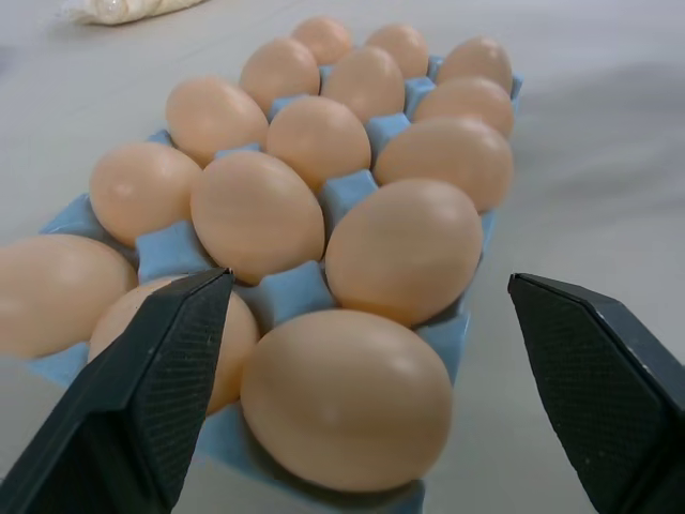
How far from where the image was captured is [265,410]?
8.8 centimetres

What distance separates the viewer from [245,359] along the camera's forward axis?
0.356 ft

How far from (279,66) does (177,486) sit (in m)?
0.18

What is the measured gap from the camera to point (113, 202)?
0.13 metres

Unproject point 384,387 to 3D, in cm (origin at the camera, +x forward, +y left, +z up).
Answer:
(8.6, -0.9, -2.6)

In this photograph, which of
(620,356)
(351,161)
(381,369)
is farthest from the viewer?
(351,161)

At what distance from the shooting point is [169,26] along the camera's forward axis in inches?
14.83

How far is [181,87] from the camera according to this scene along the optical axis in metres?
0.17

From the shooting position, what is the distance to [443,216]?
0.11 m

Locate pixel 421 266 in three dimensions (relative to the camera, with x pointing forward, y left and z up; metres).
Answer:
(0.110, -0.021, -0.002)

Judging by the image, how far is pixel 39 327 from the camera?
0.11m

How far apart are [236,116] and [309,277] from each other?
0.09 metres

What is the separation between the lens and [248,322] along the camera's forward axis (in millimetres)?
114

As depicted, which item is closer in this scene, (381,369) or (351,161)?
(381,369)

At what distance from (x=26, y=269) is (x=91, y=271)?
15 mm

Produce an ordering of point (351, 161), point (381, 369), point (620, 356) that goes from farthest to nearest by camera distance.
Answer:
point (351, 161), point (381, 369), point (620, 356)

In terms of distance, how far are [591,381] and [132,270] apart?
0.13 m

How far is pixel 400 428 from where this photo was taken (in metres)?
0.09

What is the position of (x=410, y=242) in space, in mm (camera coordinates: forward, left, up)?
(111, -18, 4)

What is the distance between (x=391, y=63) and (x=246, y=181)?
10.7cm

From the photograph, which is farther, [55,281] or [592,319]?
[55,281]

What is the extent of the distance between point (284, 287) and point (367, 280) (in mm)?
24

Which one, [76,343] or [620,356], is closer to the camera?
[620,356]
